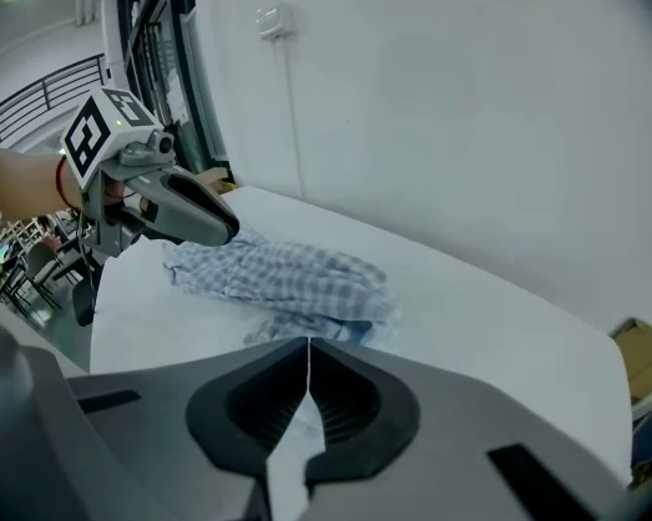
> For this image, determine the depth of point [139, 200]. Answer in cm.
around 11.2 centimeters
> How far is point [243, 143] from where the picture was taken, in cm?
around 57.5 centimeters
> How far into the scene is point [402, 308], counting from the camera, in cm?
around 24.4 centimeters
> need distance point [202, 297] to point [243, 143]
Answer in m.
around 0.582 meters
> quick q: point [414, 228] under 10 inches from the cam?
no
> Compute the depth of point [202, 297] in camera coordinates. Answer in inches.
around 10.7 inches
